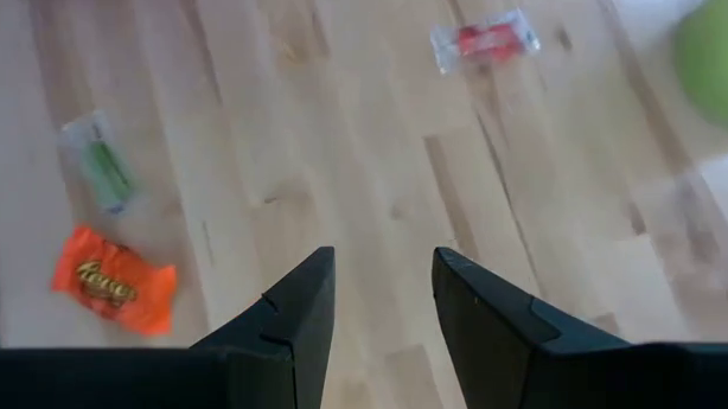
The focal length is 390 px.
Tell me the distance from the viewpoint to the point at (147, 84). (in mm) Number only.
280
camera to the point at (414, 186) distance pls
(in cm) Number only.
27.4
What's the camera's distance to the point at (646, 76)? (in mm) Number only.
289
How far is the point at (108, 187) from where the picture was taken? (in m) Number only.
0.268
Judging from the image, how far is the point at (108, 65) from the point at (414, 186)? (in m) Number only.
0.244
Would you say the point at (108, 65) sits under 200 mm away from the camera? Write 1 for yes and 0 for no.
0
